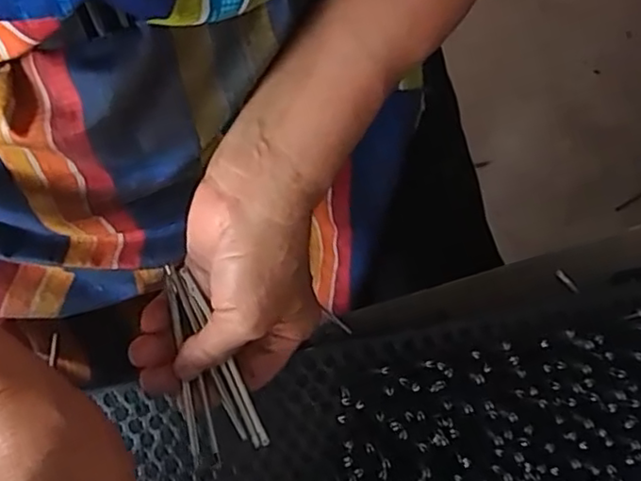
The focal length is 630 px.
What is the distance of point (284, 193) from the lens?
0.301 metres

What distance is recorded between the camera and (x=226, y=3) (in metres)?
0.245

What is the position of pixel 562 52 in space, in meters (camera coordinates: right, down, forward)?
(0.405, -0.315, 1.064)

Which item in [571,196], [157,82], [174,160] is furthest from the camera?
[571,196]

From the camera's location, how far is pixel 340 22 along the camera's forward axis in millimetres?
304

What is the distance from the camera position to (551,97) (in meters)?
1.041

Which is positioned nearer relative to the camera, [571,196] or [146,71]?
[146,71]

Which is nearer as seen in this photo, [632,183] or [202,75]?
[202,75]

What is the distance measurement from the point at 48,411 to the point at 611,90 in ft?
3.428

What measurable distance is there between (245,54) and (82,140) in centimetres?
8.7

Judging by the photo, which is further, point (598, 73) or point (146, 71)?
point (598, 73)

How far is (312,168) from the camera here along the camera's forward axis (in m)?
0.302

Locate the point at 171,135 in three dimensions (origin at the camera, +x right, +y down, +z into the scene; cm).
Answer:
(-7.5, -5.3, 31.7)

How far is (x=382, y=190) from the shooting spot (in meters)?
0.479

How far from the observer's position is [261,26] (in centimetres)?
30.7

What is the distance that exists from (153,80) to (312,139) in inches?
3.10

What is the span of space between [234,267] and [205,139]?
71 millimetres

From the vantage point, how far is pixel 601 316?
442 mm

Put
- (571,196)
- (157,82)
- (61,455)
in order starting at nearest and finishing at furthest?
(61,455)
(157,82)
(571,196)

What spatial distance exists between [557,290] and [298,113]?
273 millimetres

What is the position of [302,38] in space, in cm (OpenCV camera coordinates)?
(-0.9, -10.0, 31.4)

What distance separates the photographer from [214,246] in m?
0.317
